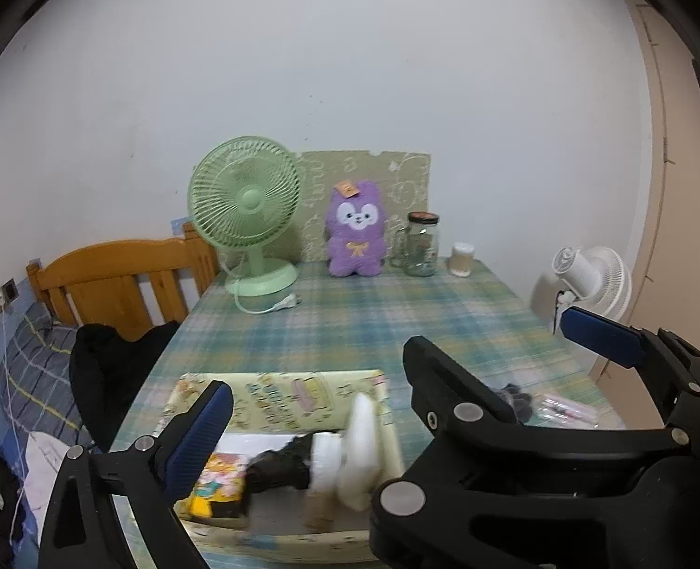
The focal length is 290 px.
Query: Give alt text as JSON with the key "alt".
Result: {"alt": "A table with a checked cloth holding a green fan, a purple plush toy, a glass jar and an open patterned box, with black gripper parts in the foreground."}
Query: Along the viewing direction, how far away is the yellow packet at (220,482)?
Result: Approx. 19.1 centimeters.
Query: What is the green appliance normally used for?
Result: blowing air to cool people
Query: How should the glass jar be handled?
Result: Grip it gently but securely around the body, since glass can break if squeezed or dropped.
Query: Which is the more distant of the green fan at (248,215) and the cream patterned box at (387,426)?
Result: The green fan.
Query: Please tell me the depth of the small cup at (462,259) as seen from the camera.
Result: Approx. 64.3 centimeters.
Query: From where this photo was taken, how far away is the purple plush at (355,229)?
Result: Approx. 62.0 centimeters.
